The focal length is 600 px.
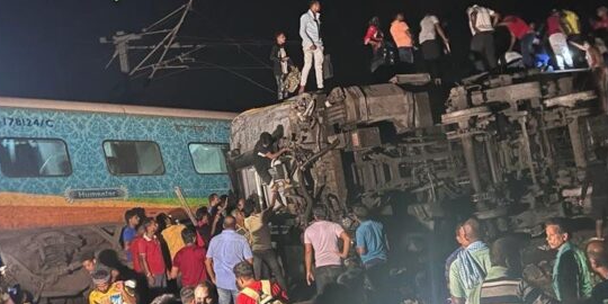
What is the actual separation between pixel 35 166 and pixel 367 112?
19.5ft

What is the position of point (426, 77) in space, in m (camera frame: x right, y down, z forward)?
(2.43, -1.49, 12.15)

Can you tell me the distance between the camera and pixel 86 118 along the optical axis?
10975 millimetres

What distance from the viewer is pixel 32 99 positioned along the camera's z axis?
10.4 m

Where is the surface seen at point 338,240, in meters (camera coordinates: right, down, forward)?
(0.46, 1.19, 8.04)

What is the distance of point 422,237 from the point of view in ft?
32.2

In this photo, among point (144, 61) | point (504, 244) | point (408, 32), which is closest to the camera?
point (504, 244)

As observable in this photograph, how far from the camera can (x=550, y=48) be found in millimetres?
12640

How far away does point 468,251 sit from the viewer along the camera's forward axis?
5.08 meters

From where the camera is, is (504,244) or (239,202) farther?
(239,202)

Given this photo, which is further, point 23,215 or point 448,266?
point 23,215

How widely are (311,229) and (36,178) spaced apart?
5.06 meters

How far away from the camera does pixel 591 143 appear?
33.1ft

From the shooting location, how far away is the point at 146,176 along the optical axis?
11.6 metres

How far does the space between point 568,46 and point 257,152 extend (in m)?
6.72

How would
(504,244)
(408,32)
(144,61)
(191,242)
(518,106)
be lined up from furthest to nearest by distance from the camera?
(144,61) > (408,32) > (518,106) > (191,242) > (504,244)

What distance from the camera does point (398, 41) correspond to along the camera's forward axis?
1258 centimetres

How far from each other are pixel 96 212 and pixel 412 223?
5591 millimetres

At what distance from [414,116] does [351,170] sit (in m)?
1.74

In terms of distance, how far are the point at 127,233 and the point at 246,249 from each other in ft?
10.0

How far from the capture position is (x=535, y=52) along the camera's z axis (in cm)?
1270

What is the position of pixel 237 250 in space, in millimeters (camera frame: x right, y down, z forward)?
(-894, 1313, 7921)

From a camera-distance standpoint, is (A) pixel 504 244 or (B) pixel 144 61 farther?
(B) pixel 144 61
